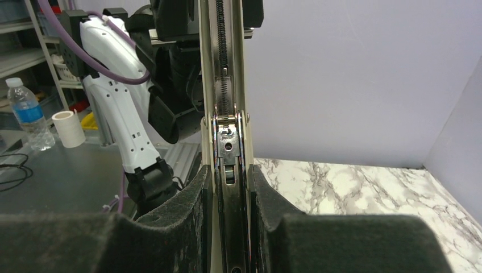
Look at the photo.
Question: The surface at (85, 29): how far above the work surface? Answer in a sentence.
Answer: The surface at (85, 29) is 39.8 centimeters above the work surface.

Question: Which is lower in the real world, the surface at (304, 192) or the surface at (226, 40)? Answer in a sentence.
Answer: Of the surface at (304, 192) and the surface at (226, 40), the surface at (304, 192) is lower.

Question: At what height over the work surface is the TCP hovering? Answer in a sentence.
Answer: The fingertips are 36.4 centimeters off the work surface.

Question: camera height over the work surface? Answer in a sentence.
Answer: The camera is 45.8 centimeters above the work surface.

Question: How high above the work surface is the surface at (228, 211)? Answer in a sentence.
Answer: The surface at (228, 211) is 35.7 centimeters above the work surface.

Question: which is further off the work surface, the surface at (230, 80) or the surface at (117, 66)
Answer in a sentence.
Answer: The one that's higher is the surface at (230, 80).

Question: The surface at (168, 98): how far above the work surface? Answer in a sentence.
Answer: Relative to the work surface, the height of the surface at (168, 98) is 34.1 centimeters.

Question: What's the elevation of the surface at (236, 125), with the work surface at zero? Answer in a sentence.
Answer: Relative to the work surface, the height of the surface at (236, 125) is 39.1 centimeters.

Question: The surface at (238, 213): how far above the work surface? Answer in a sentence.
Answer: Measured up from the work surface, the surface at (238, 213) is at 35.6 centimeters.

